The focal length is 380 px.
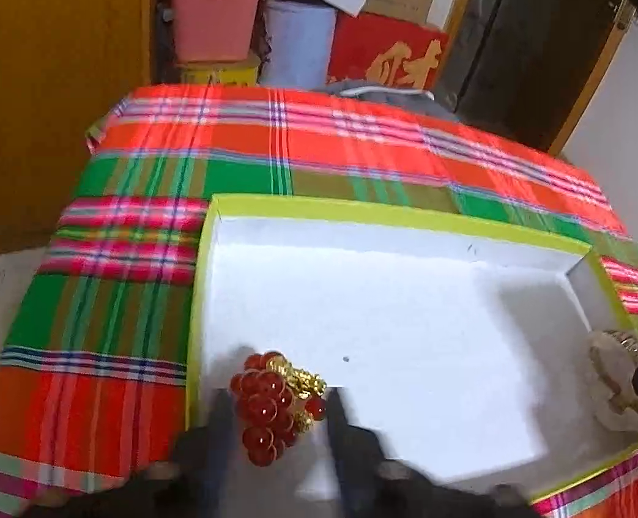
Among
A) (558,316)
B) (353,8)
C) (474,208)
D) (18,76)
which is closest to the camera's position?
(558,316)

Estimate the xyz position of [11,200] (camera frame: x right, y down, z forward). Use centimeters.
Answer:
(-63.3, -14.4, 58.7)

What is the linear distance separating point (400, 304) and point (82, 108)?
62.9cm

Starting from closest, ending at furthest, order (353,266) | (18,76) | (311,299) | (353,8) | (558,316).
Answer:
(311,299) → (353,266) → (558,316) → (18,76) → (353,8)

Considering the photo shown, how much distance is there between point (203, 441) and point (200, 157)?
20.8cm

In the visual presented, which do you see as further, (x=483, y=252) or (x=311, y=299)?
(x=483, y=252)

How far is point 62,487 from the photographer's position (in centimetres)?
10.0

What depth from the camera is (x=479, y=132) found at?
388 mm

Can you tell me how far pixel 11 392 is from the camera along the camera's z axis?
0.117m

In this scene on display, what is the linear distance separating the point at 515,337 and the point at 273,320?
0.144 m

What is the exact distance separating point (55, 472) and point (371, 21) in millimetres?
1128

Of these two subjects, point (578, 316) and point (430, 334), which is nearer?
point (430, 334)

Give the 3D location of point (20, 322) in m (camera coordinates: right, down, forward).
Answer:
(-0.145, 0.027, 0.139)

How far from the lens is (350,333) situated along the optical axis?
0.177m

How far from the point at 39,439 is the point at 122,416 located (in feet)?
0.131

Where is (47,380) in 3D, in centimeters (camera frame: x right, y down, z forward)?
(-11.8, 5.0, 12.6)

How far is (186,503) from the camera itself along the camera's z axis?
0.066 metres

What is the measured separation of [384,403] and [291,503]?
61mm

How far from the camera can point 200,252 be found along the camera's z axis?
15.2 cm

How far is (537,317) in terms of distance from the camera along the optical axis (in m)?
0.218

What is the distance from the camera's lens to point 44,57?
420mm

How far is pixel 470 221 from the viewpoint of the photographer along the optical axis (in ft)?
0.696

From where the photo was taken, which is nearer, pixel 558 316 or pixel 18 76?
pixel 558 316
